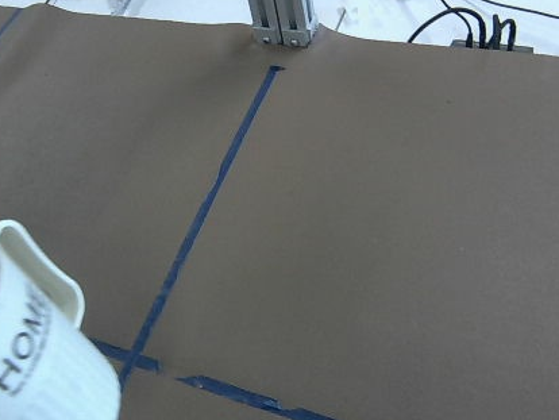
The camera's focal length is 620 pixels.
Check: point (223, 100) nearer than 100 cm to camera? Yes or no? Yes.
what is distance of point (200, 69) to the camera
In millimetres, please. Maybe 686 mm.
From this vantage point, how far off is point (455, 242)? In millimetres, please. Approximately 512 mm.
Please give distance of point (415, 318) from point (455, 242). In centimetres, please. ~7.5 cm
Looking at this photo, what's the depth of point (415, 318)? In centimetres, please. I'd say 48.1 cm.
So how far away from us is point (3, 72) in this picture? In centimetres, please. I'd estimate 74.5 cm.
